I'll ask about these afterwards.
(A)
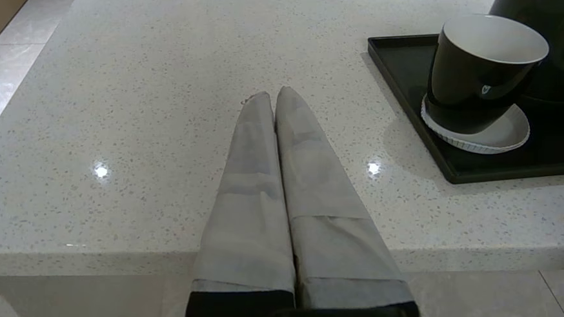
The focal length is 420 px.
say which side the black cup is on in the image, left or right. Right
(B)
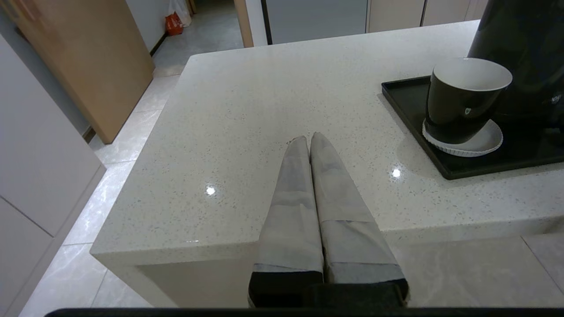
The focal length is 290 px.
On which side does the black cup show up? Right
